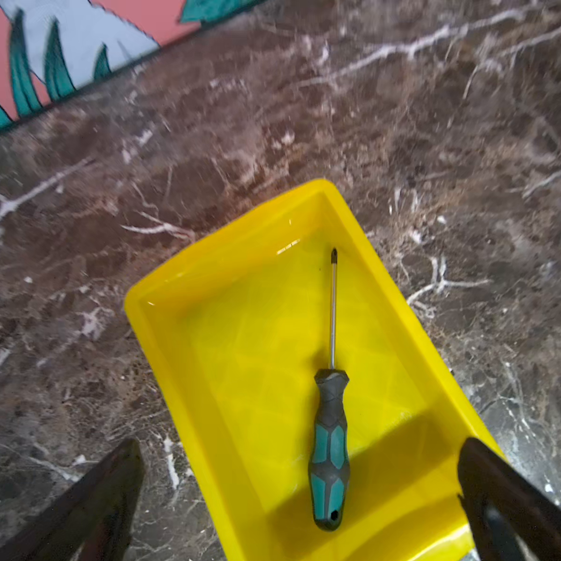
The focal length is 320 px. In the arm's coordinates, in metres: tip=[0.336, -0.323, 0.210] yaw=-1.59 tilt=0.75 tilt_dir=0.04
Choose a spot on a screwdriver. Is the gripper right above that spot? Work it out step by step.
Screwdriver: at (332, 392)
Going straight down, the gripper lands at: (308, 403)
Gap right in the image ≈ 0.020 m
Gap up in the image ≈ 0.009 m
Image right, in the arm's axes = (cos(yaw), sin(yaw)) = (cos(-1.59), sin(-1.59)) = (-0.019, -1.000)
Image up, in the arm's axes = (-sin(yaw), cos(yaw)) = (1.000, -0.019)
Move = gap right × image right + gap up × image up = 0.020 × (-0.019, -1.000) + 0.009 × (1.000, -0.019) = (0.009, -0.020) m
New position = tip + move = (0.336, -0.323) + (0.009, -0.020) = (0.345, -0.343) m
Length of the move = √(0.009² + (-0.020)²) = 0.022 m
Lined up (within 0.02 m)? 0.022 ≥ 0.02, so no
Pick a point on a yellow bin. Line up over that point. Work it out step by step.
Yellow bin: at (228, 242)
Going straight down, the gripper lands at: (308, 403)
Gap right in the image ≈ -0.058 m
Gap up in the image ≈ 0.113 m
Image right, in the arm's axes = (cos(yaw), sin(yaw)) = (cos(-1.59), sin(-1.59)) = (-0.019, -1.000)
Image up, in the arm's axes = (-sin(yaw), cos(yaw)) = (1.000, -0.019)
Move = gap right × image right + gap up × image up = -0.058 × (-0.019, -1.000) + 0.113 × (1.000, -0.019) = (0.114, 0.056) m
New position = tip + move = (0.336, -0.323) + (0.114, 0.056) = (0.450, -0.267) m
Length of the move = √(0.114² + 0.056²) = 0.127 m
Already lined up (within 0.02 m)? 0.127 ≥ 0.02, so no
